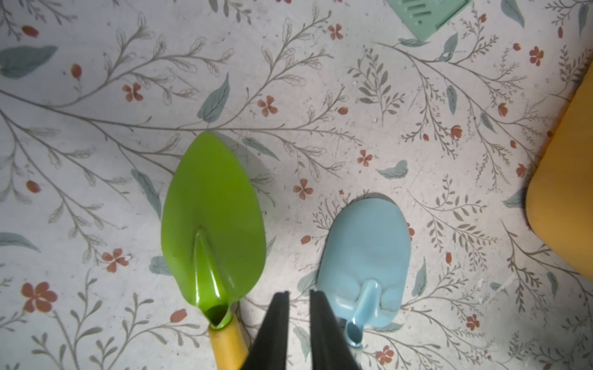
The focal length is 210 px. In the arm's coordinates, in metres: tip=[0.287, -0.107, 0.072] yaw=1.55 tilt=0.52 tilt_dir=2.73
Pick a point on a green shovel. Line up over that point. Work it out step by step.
Green shovel: pixel (200, 245)
Where the gripper would land: (278, 257)
Error right in the image ≈ -0.046 m
Error up in the image ≈ 0.020 m
Image right, in the arm's axes = (cos(yaw), sin(yaw)) = (cos(1.55), sin(1.55)) = (0.021, 1.000)
Image up, in the arm's axes = (-sin(yaw), cos(yaw)) = (-1.000, 0.021)
Move = error right × image right + error up × image up = -0.046 × (0.021, 1.000) + 0.020 × (-1.000, 0.021) = (-0.021, -0.046) m
Target = tip + move = (0.287, -0.107) + (-0.021, -0.046) = (0.266, -0.153) m
Distance to move = √((-0.021)² + (-0.046)²) = 0.051 m
Lined up already (within 0.02 m)? 0.051 ≥ 0.02, so no
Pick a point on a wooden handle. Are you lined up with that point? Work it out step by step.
Wooden handle: pixel (229, 348)
Where the gripper would land: (278, 257)
Error right in the image ≈ -0.032 m
Error up in the image ≈ -0.037 m
Image right, in the arm's axes = (cos(yaw), sin(yaw)) = (cos(1.55), sin(1.55)) = (0.021, 1.000)
Image up, in the arm's axes = (-sin(yaw), cos(yaw)) = (-1.000, 0.021)
Move = error right × image right + error up × image up = -0.032 × (0.021, 1.000) + (-0.037) × (-1.000, 0.021) = (0.036, -0.033) m
Target = tip + move = (0.287, -0.107) + (0.036, -0.033) = (0.323, -0.140) m
Distance to move = √(0.036² + (-0.033)²) = 0.049 m
Lined up (within 0.02 m)? 0.049 ≥ 0.02, so no
